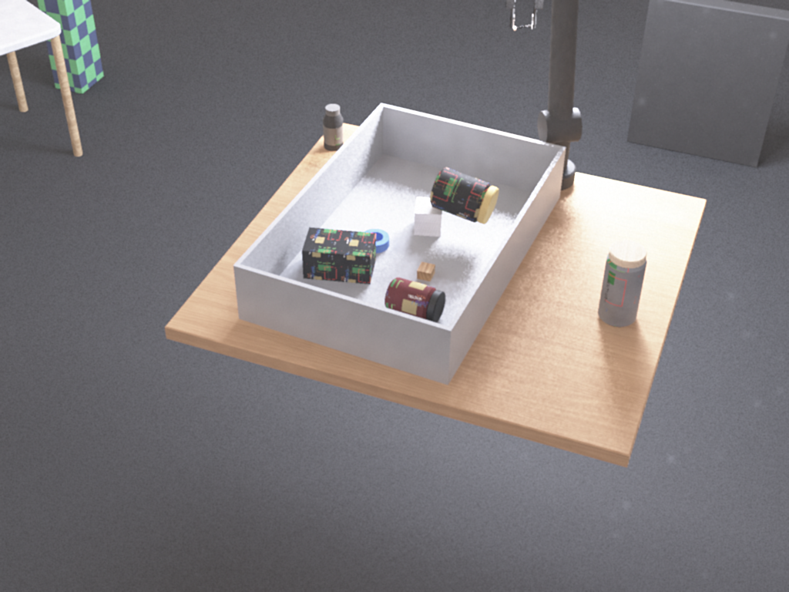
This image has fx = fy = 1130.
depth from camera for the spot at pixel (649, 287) 207 centimetres.
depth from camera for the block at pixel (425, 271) 207 centimetres.
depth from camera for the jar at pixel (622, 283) 192 centimetres.
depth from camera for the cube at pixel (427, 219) 216 centimetres.
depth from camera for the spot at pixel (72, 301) 316 centimetres.
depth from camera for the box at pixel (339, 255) 203 centimetres.
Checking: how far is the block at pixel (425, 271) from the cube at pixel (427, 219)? 14 centimetres.
